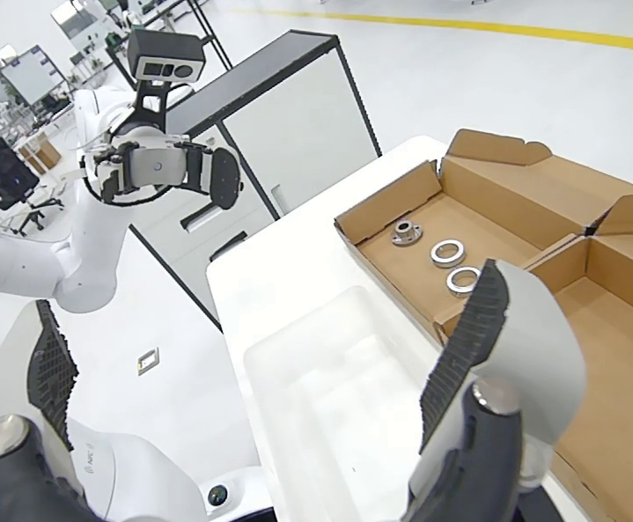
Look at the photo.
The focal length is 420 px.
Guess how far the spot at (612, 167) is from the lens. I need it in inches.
66.7
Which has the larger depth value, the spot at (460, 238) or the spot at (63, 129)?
spot at (63, 129)
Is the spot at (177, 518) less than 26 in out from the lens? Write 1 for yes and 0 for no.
1
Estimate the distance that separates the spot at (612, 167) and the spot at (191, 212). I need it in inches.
63.0
